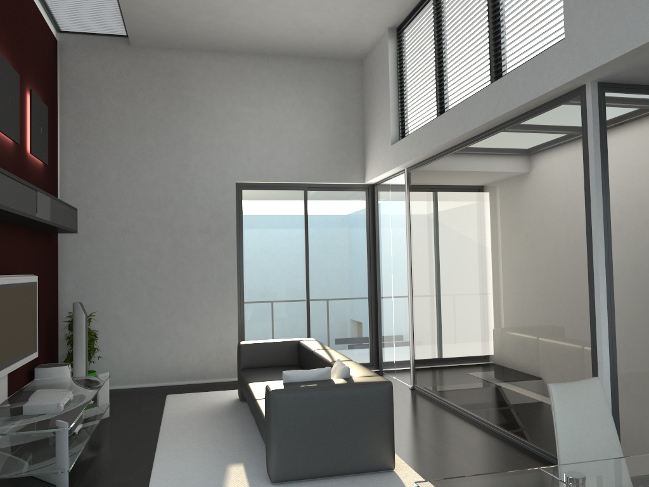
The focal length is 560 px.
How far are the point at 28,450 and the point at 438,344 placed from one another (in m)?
3.98

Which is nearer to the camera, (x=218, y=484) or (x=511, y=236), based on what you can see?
(x=218, y=484)

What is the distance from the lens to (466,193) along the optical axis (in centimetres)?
546

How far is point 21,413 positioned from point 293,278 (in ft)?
13.6

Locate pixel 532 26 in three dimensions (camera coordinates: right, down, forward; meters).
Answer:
(1.59, -1.66, 4.30)

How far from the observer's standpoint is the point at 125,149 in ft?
24.3

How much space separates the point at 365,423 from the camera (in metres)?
4.02

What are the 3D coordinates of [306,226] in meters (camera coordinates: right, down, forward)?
(-0.26, -0.24, 8.01)

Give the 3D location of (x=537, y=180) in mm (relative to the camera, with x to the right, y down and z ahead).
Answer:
(1648, -487, 4344)

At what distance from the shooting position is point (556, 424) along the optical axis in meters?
2.45

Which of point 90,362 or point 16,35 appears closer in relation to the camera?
point 16,35

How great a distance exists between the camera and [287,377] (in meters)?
4.16

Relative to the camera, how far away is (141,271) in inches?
290

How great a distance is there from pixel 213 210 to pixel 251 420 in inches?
123

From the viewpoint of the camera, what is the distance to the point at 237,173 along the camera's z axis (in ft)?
25.3

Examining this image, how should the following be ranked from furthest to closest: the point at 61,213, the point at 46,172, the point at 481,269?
the point at 46,172, the point at 61,213, the point at 481,269

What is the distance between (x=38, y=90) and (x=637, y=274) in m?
6.21

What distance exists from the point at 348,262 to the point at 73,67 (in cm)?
451

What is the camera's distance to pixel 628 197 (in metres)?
3.78

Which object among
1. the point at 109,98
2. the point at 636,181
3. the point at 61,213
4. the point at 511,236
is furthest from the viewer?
the point at 109,98

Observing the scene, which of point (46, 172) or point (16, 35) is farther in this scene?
point (46, 172)

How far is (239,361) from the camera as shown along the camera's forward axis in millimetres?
6323

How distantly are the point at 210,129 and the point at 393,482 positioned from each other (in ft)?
17.6
